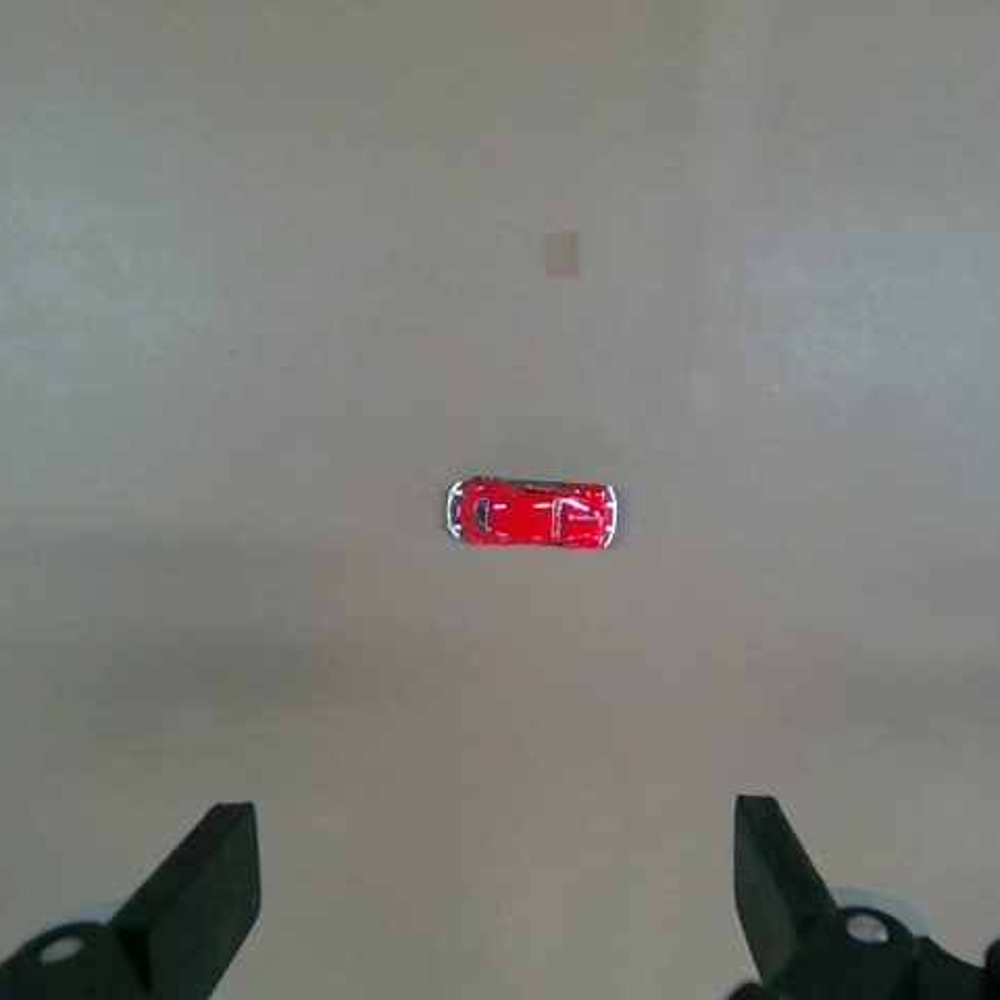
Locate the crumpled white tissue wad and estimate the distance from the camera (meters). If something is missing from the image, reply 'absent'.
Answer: absent
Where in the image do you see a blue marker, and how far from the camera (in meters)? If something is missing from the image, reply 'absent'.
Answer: absent
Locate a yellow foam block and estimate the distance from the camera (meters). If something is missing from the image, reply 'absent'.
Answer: absent
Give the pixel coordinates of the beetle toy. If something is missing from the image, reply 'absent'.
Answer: (530, 511)
